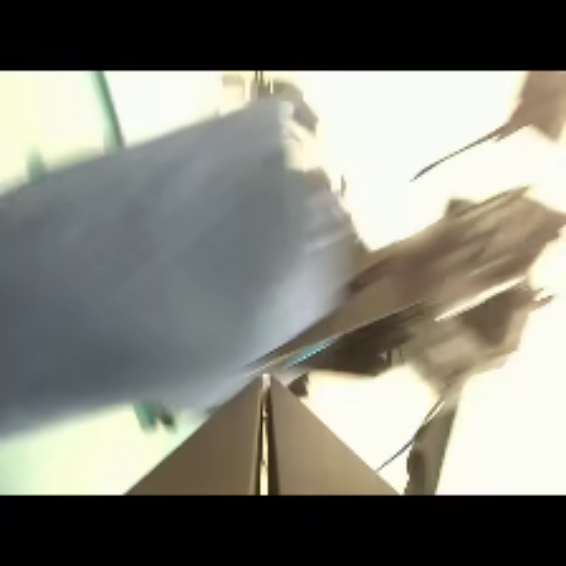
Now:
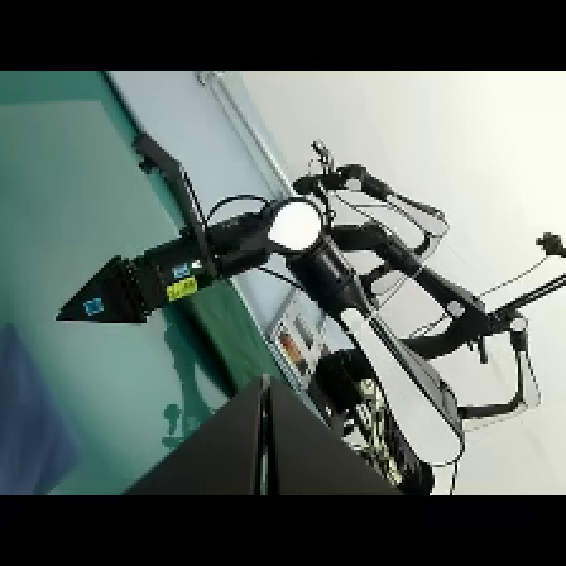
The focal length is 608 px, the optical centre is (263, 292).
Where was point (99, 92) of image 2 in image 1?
out of view
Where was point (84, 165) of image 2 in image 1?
out of view
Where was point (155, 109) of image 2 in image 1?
out of view
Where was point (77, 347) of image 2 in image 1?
out of view
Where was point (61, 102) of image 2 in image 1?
out of view
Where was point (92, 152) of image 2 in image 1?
out of view
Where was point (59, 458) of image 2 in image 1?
out of view
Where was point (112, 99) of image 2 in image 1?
out of view
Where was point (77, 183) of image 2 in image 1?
out of view
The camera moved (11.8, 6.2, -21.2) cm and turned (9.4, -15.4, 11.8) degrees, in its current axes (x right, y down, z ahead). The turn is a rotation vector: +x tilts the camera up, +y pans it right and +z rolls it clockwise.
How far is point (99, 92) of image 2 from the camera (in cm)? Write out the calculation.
Match in image 1: out of view, so can't triangulate
Estimated depth ~ 107.5 cm
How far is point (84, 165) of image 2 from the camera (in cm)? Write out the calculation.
Match in image 1: out of view, so can't triangulate
Estimated depth ~ 92.2 cm
